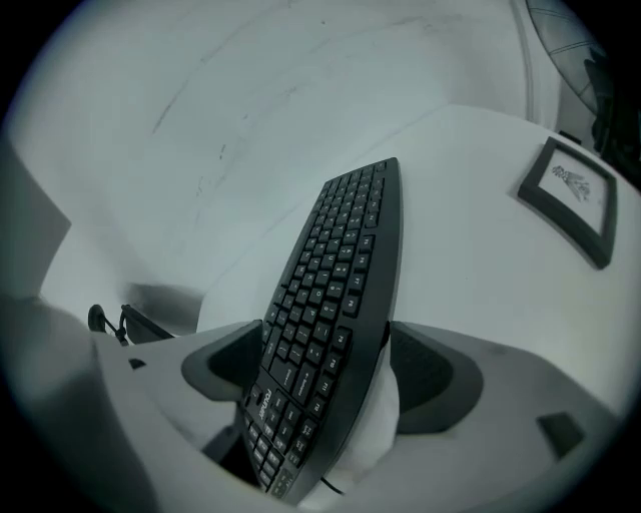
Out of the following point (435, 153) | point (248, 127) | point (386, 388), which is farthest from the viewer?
point (248, 127)

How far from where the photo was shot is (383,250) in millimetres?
122

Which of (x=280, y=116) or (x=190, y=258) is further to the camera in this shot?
(x=190, y=258)

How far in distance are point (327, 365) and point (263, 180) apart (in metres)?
0.285

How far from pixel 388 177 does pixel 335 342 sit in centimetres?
16.5

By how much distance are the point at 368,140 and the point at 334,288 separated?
0.882 ft

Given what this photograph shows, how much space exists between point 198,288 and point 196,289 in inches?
0.48

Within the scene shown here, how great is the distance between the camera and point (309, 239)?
0.508 ft

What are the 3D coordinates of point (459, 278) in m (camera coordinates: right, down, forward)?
(0.113, 0.020, 0.098)

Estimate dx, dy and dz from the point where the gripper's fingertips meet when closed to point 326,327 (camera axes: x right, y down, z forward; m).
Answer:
(0.011, 0.008, 0.012)

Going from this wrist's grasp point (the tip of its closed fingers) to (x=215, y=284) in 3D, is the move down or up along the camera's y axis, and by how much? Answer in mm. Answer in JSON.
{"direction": "down", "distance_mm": 41}

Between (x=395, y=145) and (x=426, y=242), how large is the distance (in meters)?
0.197

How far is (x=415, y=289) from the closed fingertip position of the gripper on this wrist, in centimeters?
9.2

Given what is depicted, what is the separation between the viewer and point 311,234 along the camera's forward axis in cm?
15.6

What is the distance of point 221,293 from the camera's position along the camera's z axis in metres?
0.362

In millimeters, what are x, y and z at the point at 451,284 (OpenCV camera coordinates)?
(107, 25, 100)

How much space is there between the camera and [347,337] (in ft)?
0.338

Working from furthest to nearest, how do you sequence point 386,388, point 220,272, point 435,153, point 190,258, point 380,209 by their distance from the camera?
point 220,272 → point 190,258 → point 435,153 → point 380,209 → point 386,388

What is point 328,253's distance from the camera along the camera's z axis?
0.460 feet

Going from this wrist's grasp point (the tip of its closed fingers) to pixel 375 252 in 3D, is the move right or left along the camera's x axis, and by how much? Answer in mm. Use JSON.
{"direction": "right", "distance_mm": 52}

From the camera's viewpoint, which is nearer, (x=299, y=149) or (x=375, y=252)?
(x=375, y=252)

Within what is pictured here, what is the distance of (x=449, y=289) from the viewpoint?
0.100 meters

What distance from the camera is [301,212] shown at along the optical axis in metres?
0.283

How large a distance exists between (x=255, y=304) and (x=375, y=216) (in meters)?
0.240

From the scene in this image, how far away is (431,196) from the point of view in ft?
0.465

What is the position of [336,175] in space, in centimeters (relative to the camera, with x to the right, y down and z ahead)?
(2.9, -15.1, 27.3)

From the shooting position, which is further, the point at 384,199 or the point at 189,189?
the point at 189,189
